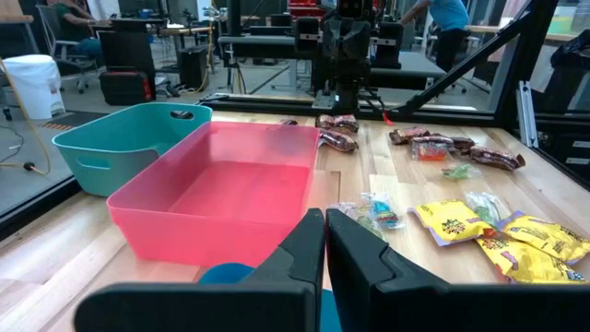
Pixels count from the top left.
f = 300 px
Relative to the yellow packet at <523, 263>, does the gripper go toward or away from it when sliding slightly right in the camera's view? Answer: toward
I want a half-size crop that excludes the part of the red plastic bin at <171, 215>. Which half do I discard, right or left? Answer: left
